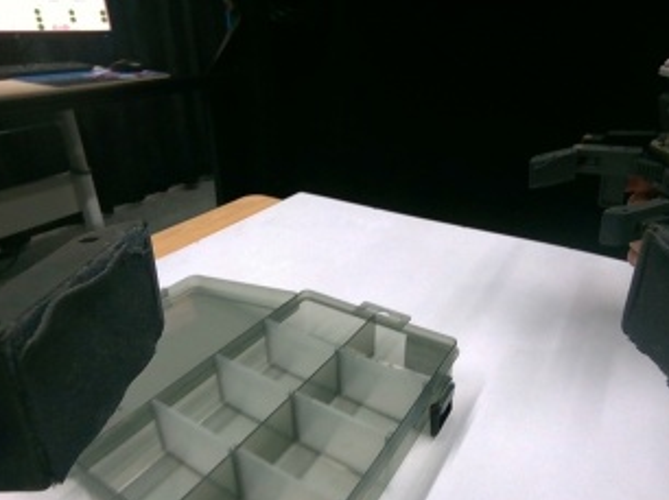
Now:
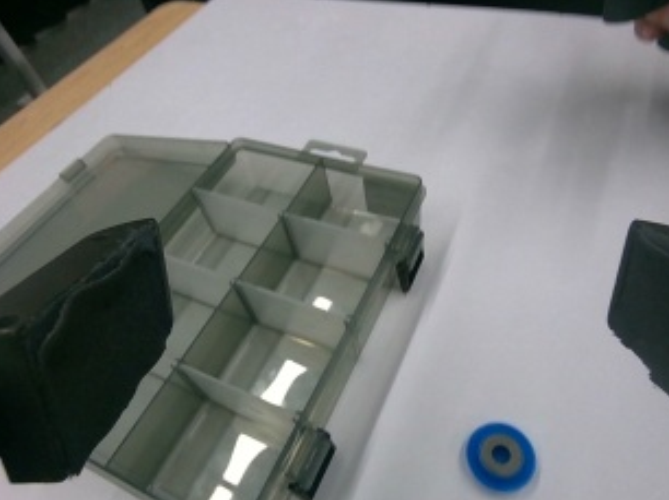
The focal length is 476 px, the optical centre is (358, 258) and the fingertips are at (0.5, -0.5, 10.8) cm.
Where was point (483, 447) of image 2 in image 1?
out of view
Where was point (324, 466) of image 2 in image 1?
out of view
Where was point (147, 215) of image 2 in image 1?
[213, 340]
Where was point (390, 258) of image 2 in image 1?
[426, 397]
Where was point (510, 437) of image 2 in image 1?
out of view
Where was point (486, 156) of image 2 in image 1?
[506, 342]
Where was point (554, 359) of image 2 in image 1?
out of view
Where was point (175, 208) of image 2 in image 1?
[241, 336]
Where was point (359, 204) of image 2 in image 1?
[398, 359]
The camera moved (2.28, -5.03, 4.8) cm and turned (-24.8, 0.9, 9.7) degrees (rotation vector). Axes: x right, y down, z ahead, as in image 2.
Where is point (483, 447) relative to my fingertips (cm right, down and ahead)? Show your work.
Same point in image 1: out of view, so can't triangulate
Depth by eye ≈ 20.8 cm
Right of the camera = (x - centre x) · depth / focal length = (483 - 358) · 20.8 / 476 = 5.5 cm
Down from the camera = (y - centre y) · depth / focal length = (447 - 258) · 20.8 / 476 = 8.3 cm
Offset = (right, down, depth) - fingertips = (5.5, 8.3, 20.8) - (0.5, -0.5, 10.8) = (5.0, 8.8, 10.0) cm
Between the fingers? no
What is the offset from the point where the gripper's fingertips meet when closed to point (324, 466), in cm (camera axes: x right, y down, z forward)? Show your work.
Same point in image 1: out of view, so can't triangulate
Depth by eye ≈ 21.0 cm
Right of the camera = (x - centre x) · depth / focal length = (324 - 358) · 21.0 / 476 = -1.5 cm
Down from the camera = (y - centre y) · depth / focal length = (466 - 258) · 21.0 / 476 = 9.2 cm
Offset = (right, down, depth) - fingertips = (-1.5, 9.2, 21.0) - (0.5, -0.5, 10.8) = (-2.0, 9.7, 10.2) cm
Between the fingers? no
